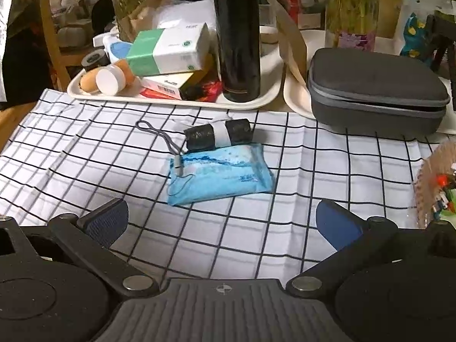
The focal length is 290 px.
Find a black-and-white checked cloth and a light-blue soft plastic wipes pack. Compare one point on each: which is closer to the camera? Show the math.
Black-and-white checked cloth: at (72, 156), depth ≈ 41.9 cm
Light-blue soft plastic wipes pack: at (234, 170), depth ≈ 35.5 cm
Comparison: 35.5 < 41.9
Answer: light-blue soft plastic wipes pack
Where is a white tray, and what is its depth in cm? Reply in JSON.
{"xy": [455, 123], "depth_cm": 37.0}
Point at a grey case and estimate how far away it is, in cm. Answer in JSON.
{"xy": [361, 92], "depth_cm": 33.8}
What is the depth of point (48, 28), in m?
0.710
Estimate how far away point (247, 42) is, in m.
0.404
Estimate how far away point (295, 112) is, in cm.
44.0
